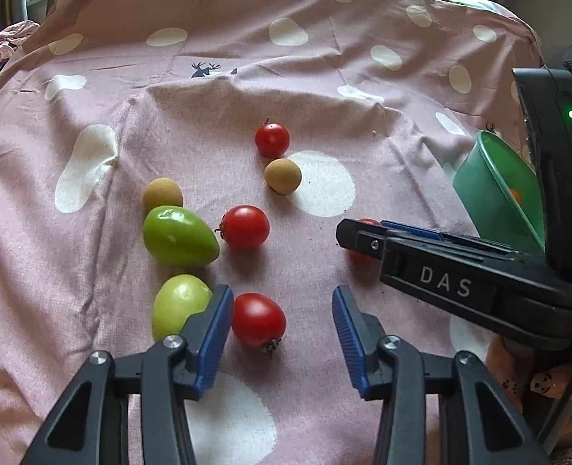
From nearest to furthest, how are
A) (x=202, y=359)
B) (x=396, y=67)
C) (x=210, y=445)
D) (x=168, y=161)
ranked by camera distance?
(x=202, y=359) < (x=210, y=445) < (x=168, y=161) < (x=396, y=67)

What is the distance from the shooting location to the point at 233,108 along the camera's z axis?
0.207m

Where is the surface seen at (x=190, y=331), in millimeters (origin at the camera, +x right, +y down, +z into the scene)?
(-32, 33, 80)

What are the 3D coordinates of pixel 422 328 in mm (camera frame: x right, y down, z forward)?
(96, 68, 158)

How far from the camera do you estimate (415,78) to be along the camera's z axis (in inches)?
16.05

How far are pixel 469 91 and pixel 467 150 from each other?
0.772ft

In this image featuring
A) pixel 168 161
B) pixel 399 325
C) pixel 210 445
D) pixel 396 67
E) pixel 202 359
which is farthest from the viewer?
pixel 396 67

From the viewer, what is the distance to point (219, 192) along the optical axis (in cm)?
18.3

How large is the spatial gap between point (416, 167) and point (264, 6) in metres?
0.387

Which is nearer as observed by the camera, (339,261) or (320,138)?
(339,261)

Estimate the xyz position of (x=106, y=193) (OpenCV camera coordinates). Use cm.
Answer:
(-10.6, -2.2, 12.7)

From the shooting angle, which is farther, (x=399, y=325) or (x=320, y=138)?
(x=320, y=138)

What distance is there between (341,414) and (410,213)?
163mm

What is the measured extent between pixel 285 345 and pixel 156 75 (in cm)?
30.9

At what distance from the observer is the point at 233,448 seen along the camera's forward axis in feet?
0.306

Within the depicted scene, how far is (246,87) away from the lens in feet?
0.687

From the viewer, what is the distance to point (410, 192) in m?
0.211

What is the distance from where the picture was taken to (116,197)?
134mm

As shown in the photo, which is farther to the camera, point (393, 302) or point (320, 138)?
point (320, 138)

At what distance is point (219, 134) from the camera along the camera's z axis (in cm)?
20.5

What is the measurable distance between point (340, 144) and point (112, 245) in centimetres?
21.0

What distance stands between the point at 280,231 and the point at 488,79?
62.7 centimetres

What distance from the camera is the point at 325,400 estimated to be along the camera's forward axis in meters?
0.124
